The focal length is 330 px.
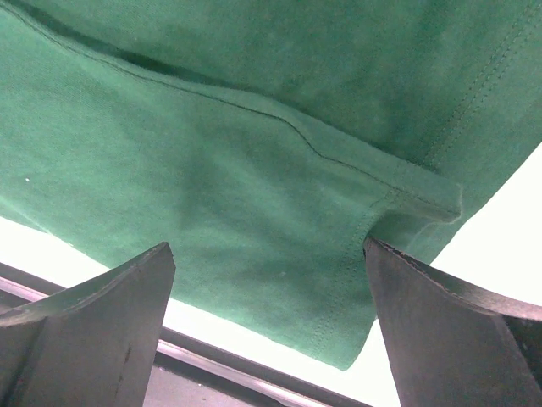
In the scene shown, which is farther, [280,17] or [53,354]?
[280,17]

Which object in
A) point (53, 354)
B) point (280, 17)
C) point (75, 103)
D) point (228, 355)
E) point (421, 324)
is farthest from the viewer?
point (228, 355)

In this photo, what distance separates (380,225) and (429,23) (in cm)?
7.5

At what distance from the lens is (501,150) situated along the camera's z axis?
131mm

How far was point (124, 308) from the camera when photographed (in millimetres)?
101

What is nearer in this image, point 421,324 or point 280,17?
point 421,324

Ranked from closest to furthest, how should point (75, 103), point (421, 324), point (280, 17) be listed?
point (421, 324), point (280, 17), point (75, 103)

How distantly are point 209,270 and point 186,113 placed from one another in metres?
0.076

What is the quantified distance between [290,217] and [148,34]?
0.301 feet

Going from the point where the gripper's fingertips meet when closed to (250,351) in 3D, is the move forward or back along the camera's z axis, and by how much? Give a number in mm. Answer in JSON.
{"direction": "forward", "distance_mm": 60}

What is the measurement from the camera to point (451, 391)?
8.2cm

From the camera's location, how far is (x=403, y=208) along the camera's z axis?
13.4 cm

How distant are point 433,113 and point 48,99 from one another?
0.543ft

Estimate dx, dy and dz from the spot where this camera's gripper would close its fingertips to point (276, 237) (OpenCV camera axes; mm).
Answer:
(2, -2, 6)

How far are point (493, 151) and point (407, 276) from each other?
0.214ft

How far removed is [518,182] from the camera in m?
0.140

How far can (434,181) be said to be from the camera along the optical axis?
0.128 metres

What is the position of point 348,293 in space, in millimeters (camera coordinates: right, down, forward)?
(34, 42, 157)

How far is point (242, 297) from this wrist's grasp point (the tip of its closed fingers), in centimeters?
4.0

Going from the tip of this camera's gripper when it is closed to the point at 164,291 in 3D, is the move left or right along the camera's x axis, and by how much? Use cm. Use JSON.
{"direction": "left", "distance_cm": 4.4}

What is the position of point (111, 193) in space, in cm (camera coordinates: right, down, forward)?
(-8.0, -0.4, 16.3)

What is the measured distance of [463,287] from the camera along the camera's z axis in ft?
0.300

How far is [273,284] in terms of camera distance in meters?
0.165

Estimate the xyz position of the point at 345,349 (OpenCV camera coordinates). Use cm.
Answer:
(3.4, 7.2, 16.5)

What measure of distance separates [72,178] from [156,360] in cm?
13.3

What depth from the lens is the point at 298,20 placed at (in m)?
0.119
